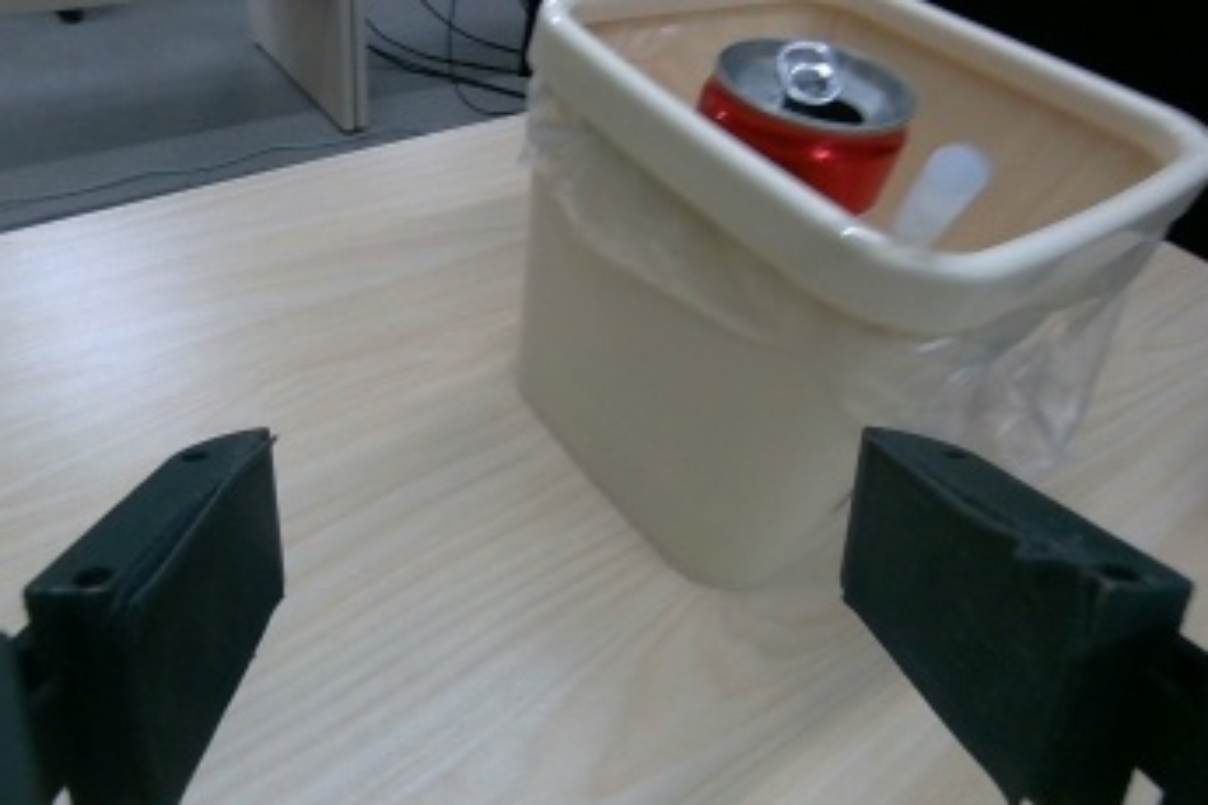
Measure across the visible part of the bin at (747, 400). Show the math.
Actual size ≈ 18.5 cm
Edge pixels: (527, 282), (1121, 309)
Size in pixels = √((1121 - 527)² + (309 - 282)²) = 595 px
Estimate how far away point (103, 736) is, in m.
0.064
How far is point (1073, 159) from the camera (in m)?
0.248
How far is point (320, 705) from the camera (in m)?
0.230
